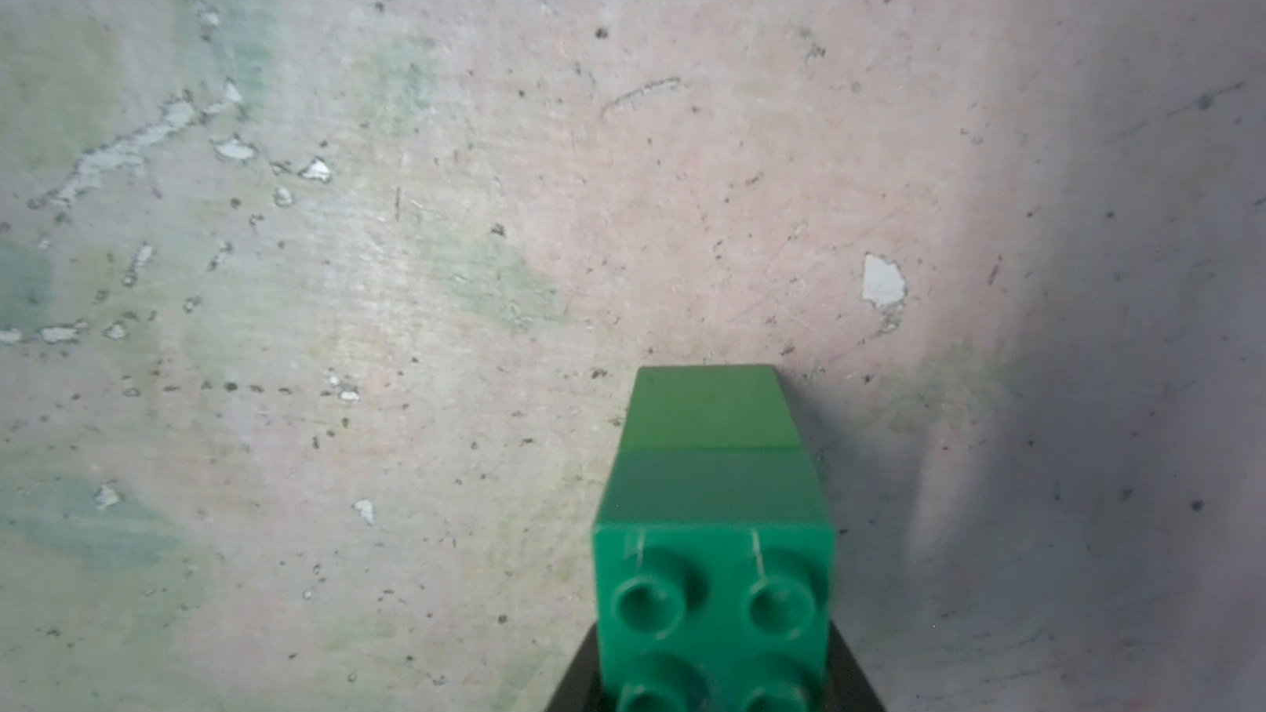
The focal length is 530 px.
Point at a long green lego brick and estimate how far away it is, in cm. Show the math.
Position in the image: (714, 532)
Edges: (597, 579), (829, 579)
Span in pixels = 829 - 597 = 232 px
Physical span: about 3.1 cm
Distance = focal length * physical span / span in pixels = 530 * 3.1 / 232 = 7.1 cm
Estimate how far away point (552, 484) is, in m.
0.13
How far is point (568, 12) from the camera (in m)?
0.10
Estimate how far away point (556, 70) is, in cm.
10.7
